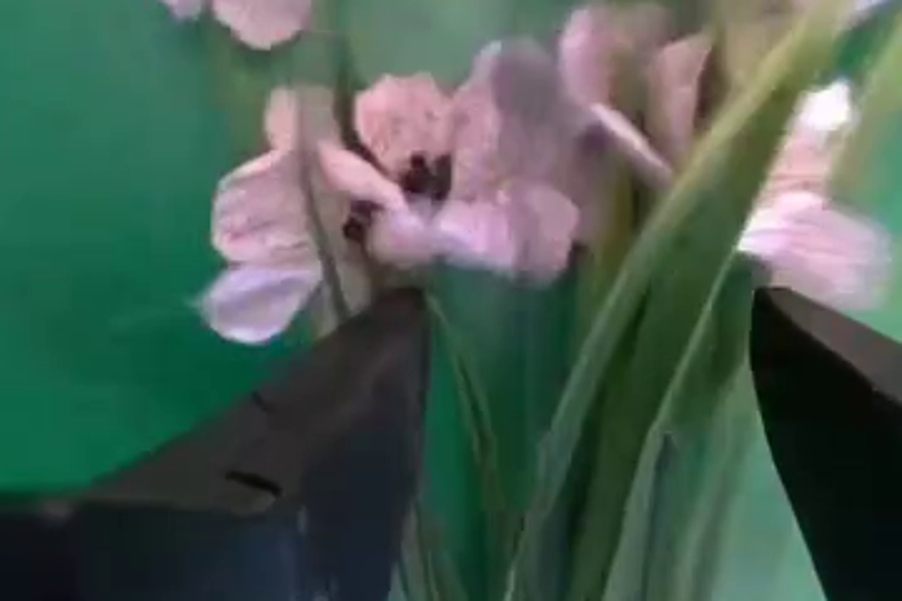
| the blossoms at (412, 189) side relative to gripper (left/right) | Left |
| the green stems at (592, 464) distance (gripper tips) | 1.8 cm |
